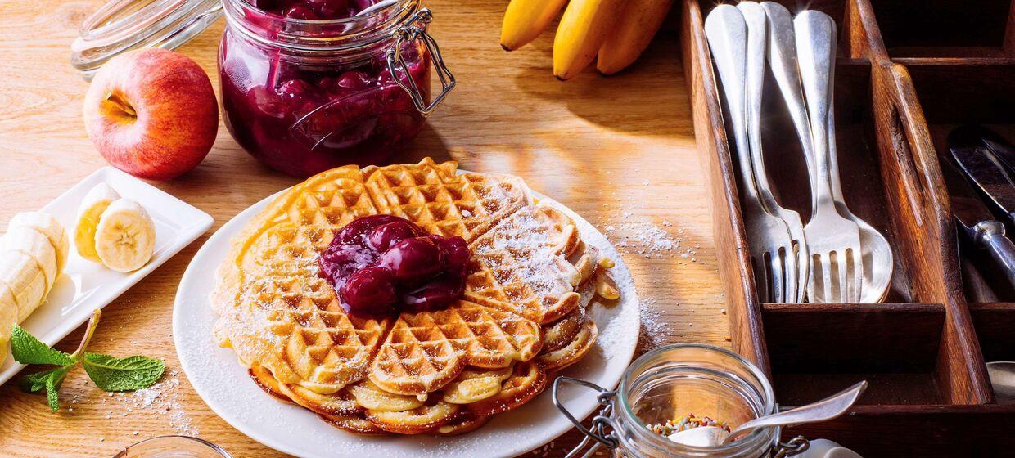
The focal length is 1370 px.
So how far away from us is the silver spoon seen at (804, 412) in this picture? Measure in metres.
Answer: The silver spoon seen at (804, 412) sits about 0.595 m away.
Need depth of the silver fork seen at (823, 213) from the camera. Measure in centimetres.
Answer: 80.3 cm from the camera.
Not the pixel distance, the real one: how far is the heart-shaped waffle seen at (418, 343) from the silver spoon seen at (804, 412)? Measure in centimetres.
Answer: Approximately 21.5 cm.
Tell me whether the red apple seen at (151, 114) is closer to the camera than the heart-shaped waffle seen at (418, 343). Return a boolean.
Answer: false
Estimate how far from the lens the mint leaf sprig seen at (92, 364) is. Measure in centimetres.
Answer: The depth is 74.6 cm.
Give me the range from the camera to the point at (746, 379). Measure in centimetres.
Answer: About 63.7 cm.
